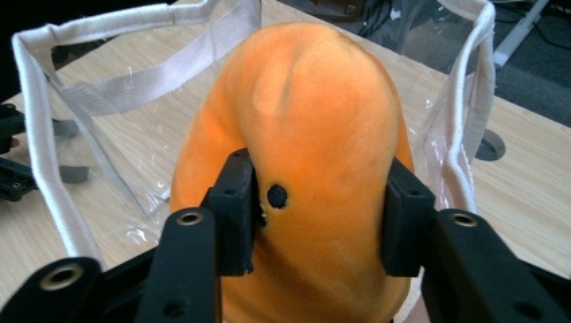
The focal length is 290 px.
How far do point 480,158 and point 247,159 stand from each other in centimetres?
33.7

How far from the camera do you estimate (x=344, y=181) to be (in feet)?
0.269

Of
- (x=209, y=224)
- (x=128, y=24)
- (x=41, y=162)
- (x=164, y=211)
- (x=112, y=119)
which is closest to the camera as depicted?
(x=209, y=224)

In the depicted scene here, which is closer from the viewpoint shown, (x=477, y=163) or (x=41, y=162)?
(x=41, y=162)

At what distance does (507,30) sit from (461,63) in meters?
1.742

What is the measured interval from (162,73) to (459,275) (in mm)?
241

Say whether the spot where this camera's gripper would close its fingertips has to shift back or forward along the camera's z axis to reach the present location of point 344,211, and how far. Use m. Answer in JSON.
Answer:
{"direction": "back", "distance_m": 0.029}

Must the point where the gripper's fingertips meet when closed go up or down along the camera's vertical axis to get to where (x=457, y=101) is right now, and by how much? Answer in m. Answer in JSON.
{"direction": "up", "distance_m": 0.032}

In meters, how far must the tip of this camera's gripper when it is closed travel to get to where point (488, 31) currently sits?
0.113

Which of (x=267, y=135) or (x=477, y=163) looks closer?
(x=267, y=135)

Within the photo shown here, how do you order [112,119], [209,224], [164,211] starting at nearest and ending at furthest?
1. [209,224]
2. [164,211]
3. [112,119]

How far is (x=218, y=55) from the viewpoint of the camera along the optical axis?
9.67 inches

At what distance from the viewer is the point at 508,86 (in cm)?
122.2

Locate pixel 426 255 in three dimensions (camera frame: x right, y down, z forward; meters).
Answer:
(0.038, 0.025, 0.078)

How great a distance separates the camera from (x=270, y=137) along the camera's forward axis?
85 mm

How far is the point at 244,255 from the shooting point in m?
0.078

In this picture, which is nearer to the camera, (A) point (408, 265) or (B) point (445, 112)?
(A) point (408, 265)

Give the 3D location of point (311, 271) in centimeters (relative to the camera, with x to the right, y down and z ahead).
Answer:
(0.8, 3.3, 8.7)

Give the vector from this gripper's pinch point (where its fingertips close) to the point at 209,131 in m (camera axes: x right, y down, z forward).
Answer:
(-0.039, -0.021, 0.006)

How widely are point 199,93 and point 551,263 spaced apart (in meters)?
0.433

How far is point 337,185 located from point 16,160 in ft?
1.445

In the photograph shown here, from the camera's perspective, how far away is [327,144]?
0.082 meters

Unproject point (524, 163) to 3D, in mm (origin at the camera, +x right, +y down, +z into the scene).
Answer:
(271, 1, 326)

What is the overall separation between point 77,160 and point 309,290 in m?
0.378

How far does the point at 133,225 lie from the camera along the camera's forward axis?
1.024ft

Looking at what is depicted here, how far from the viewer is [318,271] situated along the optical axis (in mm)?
87

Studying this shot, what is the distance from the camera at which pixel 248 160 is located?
0.096 metres
